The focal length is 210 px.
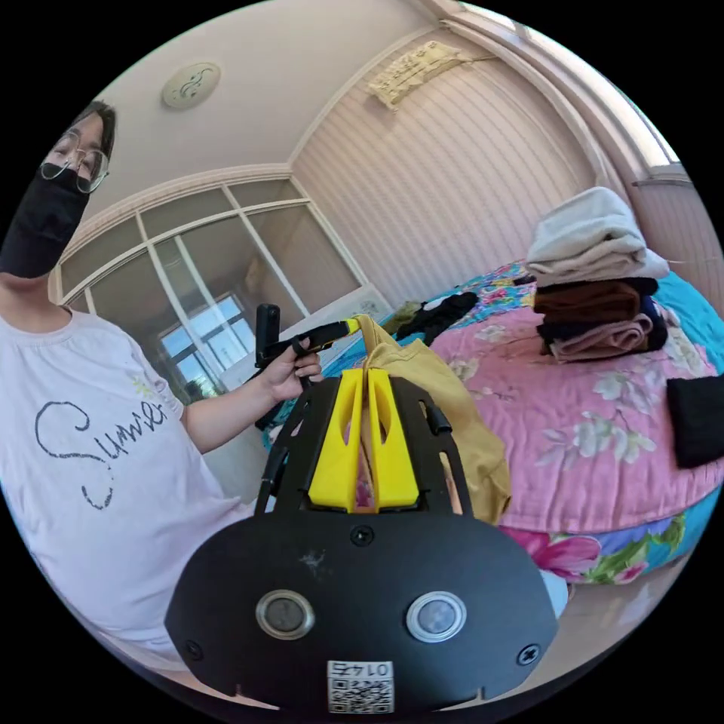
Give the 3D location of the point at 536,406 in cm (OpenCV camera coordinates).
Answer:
(35.5, 7.8, 34.4)

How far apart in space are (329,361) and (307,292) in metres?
0.837

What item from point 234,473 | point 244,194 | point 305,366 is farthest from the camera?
point 244,194

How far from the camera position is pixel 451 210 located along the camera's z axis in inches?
56.22

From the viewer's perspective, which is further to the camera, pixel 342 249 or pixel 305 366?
pixel 342 249

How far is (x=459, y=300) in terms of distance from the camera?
3.541ft

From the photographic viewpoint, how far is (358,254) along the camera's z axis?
221.8cm

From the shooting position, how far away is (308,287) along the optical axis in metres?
2.066

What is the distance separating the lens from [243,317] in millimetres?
1564

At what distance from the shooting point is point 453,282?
1.816 m

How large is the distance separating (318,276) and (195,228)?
1.360 m

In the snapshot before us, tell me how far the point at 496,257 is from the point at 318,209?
202.8 cm

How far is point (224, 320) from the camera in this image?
142.8 centimetres

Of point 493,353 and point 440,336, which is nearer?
point 493,353

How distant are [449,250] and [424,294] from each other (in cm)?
53.2

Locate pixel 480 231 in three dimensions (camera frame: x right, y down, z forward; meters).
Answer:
(0.990, -1.164, 1.401)

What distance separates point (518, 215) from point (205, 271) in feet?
8.501

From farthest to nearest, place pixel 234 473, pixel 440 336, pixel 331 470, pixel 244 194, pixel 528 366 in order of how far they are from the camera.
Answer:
pixel 244 194, pixel 234 473, pixel 440 336, pixel 528 366, pixel 331 470

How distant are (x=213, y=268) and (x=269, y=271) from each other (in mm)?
518

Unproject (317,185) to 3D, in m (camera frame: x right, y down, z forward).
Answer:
(-0.535, -2.127, 1.880)

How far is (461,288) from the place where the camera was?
156.1 cm

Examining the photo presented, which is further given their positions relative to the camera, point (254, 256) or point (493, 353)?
point (254, 256)

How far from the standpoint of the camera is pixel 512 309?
756mm
